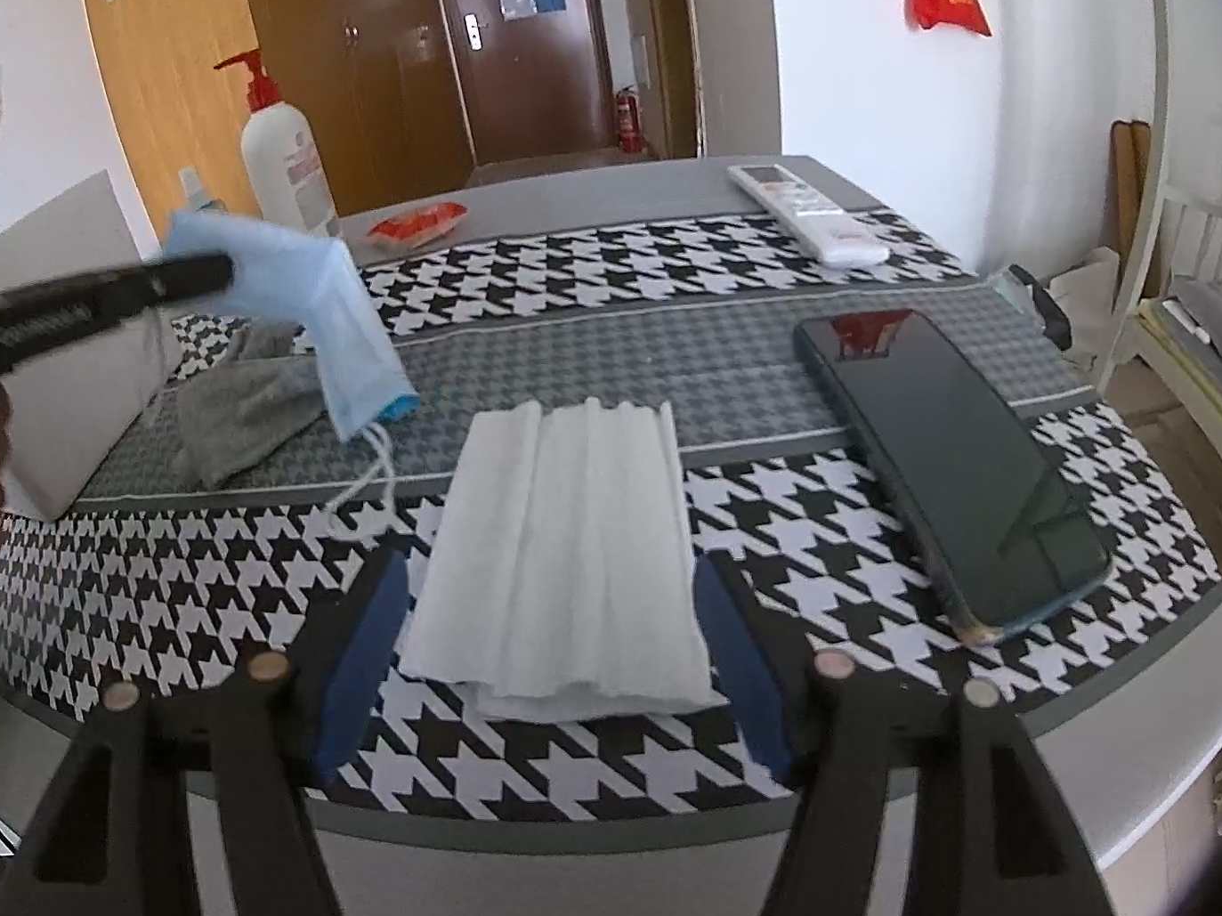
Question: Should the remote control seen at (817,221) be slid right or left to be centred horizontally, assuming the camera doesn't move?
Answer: left

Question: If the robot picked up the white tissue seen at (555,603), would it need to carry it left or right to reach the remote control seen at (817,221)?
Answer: right

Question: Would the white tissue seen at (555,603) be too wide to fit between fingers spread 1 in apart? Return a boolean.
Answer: true

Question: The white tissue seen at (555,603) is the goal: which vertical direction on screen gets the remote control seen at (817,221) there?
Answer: down

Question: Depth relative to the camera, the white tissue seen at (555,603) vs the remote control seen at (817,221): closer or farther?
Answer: closer

